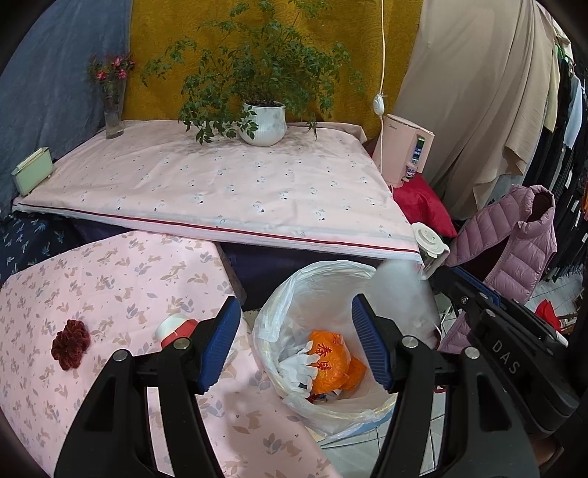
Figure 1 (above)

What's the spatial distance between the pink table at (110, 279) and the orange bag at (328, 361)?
444 mm
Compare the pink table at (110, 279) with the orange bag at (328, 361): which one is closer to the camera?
the pink table
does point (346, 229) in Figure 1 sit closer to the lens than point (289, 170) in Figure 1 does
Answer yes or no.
yes
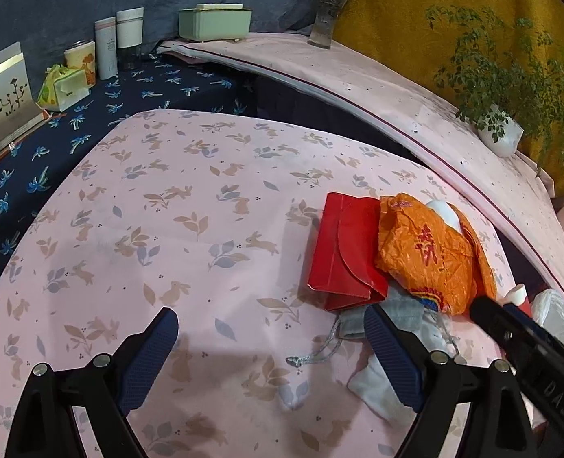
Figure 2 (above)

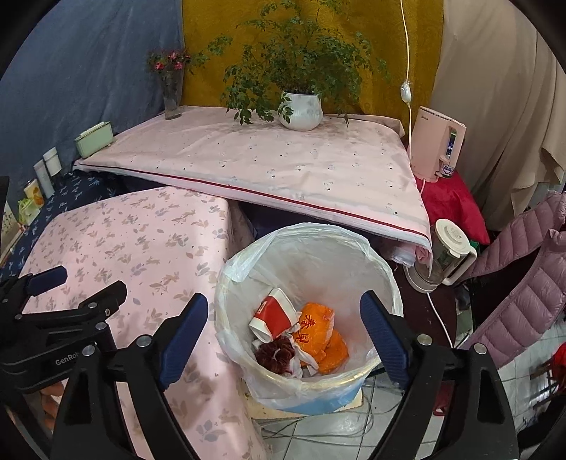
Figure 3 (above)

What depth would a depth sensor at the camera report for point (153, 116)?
1013 mm
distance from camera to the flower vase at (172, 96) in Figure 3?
885 mm
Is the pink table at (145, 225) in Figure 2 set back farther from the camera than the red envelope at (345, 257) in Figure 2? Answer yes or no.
yes
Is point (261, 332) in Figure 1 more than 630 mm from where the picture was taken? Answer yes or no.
no
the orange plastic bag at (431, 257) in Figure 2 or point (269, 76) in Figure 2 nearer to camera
the orange plastic bag at (431, 257) in Figure 2
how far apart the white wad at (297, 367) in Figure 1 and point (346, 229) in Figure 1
296 mm
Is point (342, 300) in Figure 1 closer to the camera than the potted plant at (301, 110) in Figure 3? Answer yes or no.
yes
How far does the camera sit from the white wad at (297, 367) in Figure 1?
409 mm
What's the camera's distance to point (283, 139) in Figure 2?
329 mm
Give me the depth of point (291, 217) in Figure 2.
241 mm
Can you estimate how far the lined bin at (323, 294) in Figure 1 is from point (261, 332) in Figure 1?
167 mm
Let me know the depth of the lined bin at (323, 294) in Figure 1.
407 mm
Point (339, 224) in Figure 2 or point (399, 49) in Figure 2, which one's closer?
point (339, 224) in Figure 2
